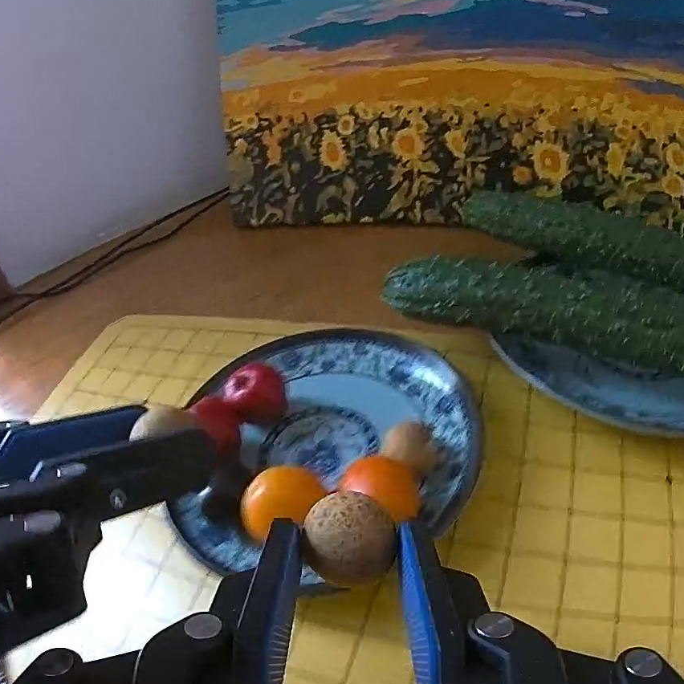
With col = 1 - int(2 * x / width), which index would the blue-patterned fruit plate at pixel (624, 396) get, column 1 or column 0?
column 0
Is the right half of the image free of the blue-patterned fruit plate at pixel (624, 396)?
no
